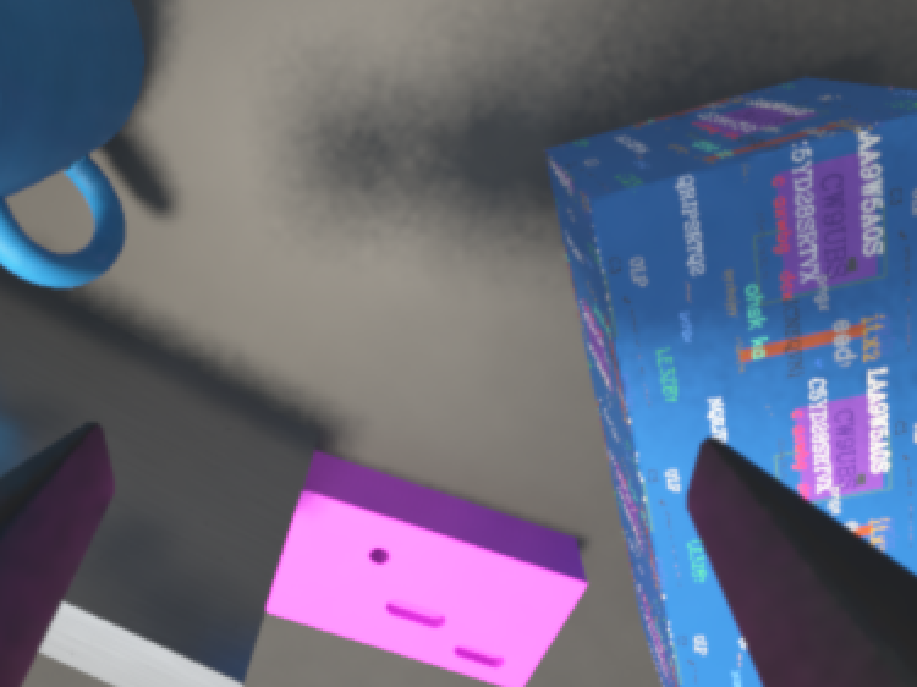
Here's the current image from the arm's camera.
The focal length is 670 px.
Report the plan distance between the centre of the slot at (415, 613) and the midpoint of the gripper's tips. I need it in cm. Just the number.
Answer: 16
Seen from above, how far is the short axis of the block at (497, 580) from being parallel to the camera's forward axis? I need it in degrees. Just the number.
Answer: 22
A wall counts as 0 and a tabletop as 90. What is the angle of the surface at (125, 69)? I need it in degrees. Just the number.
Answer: 6
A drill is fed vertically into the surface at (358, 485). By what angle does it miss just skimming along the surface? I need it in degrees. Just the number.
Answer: 0
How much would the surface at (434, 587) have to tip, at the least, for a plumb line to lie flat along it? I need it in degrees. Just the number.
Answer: 90
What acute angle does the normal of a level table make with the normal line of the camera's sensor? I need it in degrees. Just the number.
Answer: 25
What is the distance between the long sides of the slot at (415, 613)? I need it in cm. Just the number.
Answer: 1
